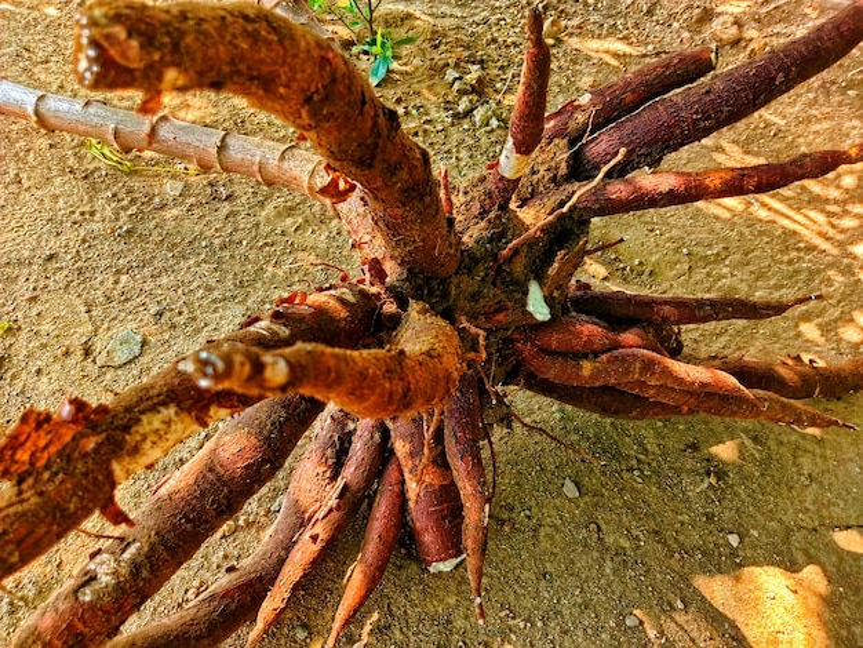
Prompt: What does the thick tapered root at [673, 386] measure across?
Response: Roughly 3.7cm.

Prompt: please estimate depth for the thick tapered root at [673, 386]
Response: Roughly 85.6cm.

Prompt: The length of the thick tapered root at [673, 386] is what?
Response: Roughly 29.0cm.

